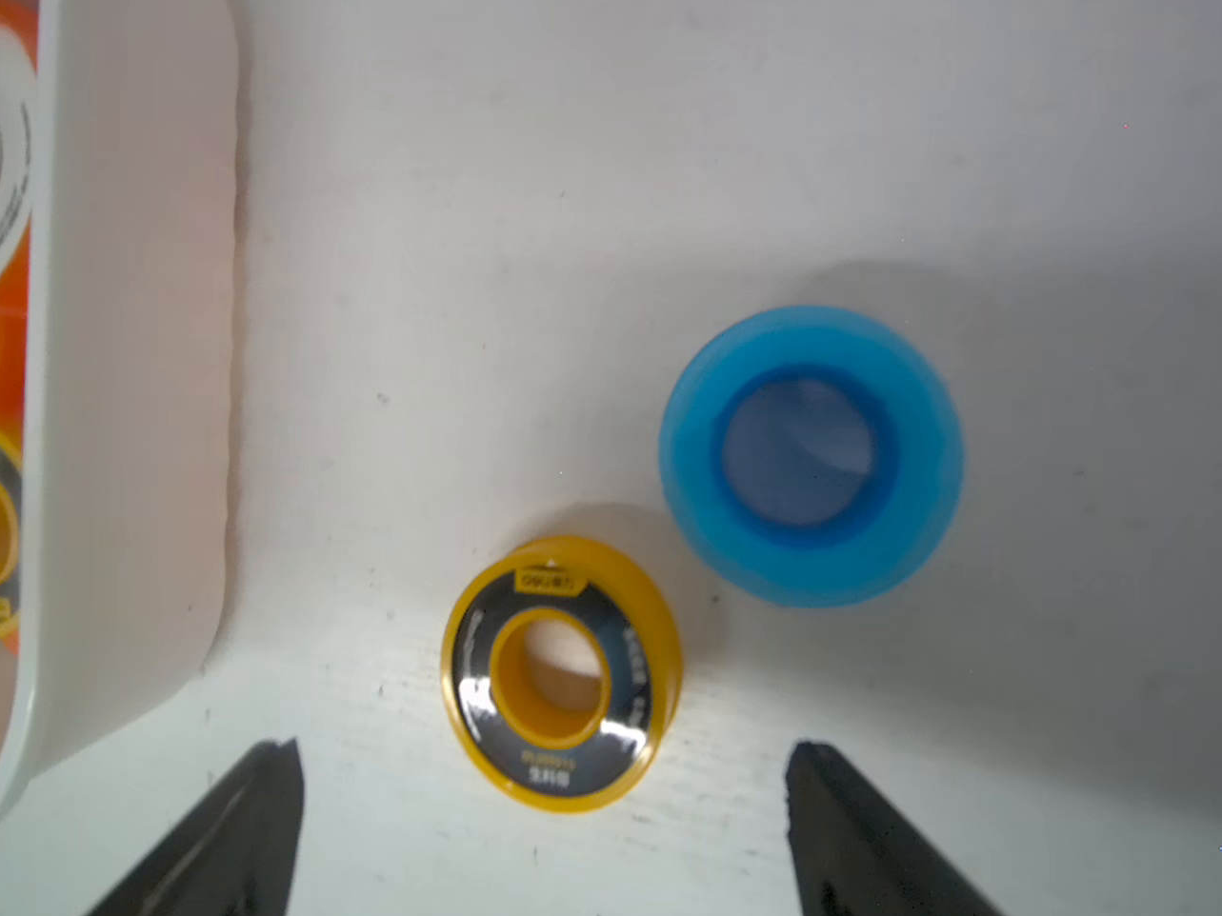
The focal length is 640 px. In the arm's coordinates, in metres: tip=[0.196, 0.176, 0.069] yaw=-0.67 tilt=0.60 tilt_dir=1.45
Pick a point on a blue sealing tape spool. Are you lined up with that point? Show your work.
Blue sealing tape spool: at (812, 431)
Going straight down, the gripper lands at: (607, 670)
Gap right in the image ≈ 0.043 m
Gap up in the image ≈ 0.049 m
Image right, in the arm's axes = (cos(yaw), sin(yaw)) = (cos(-0.67), sin(-0.67)) = (0.784, -0.621)
Image up, in the arm's axes = (-sin(yaw), cos(yaw)) = (0.621, 0.784)
Move = gap right × image right + gap up × image up = 0.043 × (0.784, -0.621) + 0.049 × (0.621, 0.784) = (0.064, 0.012) m
Target = tip + move = (0.196, 0.176) + (0.064, 0.012) = (0.260, 0.188) m
Length of the move = √(0.064² + 0.012²) = 0.065 m
Lined up (within 0.02 m)? 0.065 ≥ 0.02, so no
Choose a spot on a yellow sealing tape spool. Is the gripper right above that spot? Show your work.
Yellow sealing tape spool: at (565, 757)
Going straight down, the gripper lands at: (607, 670)
Gap right in the image ≈ -0.009 m
Gap up in the image ≈ -0.019 m
Image right, in the arm's axes = (cos(yaw), sin(yaw)) = (cos(-0.67), sin(-0.67)) = (0.784, -0.621)
Image up, in the arm's axes = (-sin(yaw), cos(yaw)) = (0.621, 0.784)
Move = gap right × image right + gap up × image up = -0.009 × (0.784, -0.621) + (-0.019) × (0.621, 0.784) = (-0.019, -0.009) m
Target = tip + move = (0.196, 0.176) + (-0.019, -0.009) = (0.177, 0.167) m
Length of the move = √((-0.019)² + (-0.009)²) = 0.021 m
Lined up (within 0.02 m)? 0.021 ≥ 0.02, so no
